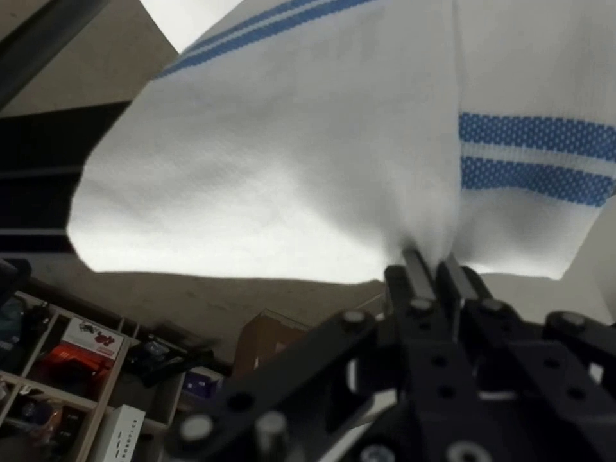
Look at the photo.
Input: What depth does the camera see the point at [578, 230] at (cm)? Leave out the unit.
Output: 15.4
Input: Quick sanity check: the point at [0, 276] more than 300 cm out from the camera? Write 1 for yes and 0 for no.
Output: 0
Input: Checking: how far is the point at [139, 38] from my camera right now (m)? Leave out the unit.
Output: 1.492
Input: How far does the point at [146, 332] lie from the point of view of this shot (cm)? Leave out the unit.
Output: 270.7
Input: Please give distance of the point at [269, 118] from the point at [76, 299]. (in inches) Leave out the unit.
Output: 104.6
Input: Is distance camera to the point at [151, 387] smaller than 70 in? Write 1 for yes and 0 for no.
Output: 0
